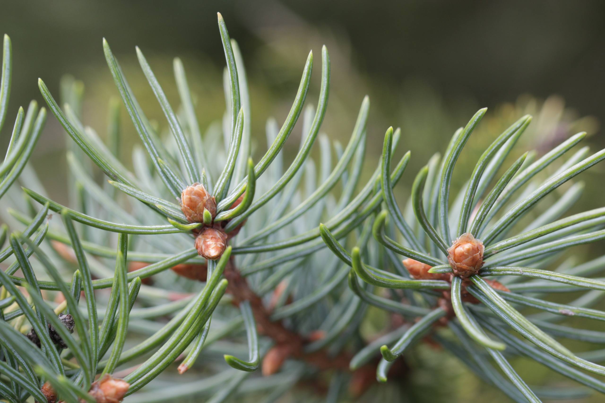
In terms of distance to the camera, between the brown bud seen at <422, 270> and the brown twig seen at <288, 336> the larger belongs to the brown twig.
